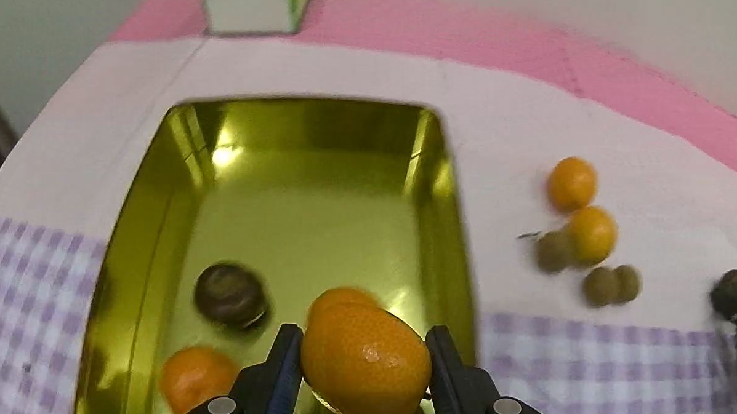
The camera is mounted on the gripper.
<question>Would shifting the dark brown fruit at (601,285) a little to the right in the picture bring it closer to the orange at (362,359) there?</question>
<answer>no</answer>
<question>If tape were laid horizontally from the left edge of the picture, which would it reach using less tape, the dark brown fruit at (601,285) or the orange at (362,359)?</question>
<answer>the orange</answer>
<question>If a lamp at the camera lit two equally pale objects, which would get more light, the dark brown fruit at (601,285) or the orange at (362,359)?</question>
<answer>the orange</answer>
